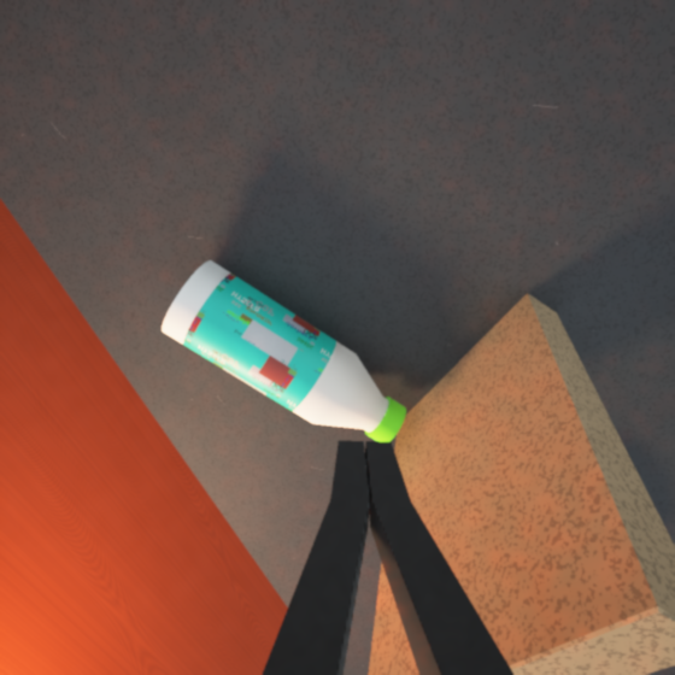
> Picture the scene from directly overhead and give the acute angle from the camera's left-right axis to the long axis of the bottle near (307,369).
32°
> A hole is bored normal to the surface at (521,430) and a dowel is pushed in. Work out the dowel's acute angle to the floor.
0°
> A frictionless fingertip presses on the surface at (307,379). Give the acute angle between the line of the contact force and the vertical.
30°
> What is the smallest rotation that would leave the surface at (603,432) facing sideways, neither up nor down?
0°
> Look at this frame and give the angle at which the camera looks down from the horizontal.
57°
